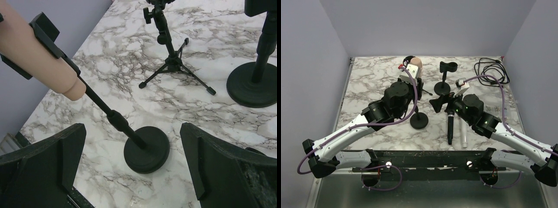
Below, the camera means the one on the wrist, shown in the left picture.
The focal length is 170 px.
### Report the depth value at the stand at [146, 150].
379 millimetres.

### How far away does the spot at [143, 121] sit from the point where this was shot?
438 millimetres.

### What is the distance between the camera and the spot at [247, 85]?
357 millimetres.

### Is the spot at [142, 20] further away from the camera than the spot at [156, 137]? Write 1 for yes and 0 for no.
1

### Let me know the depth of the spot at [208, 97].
398 millimetres.

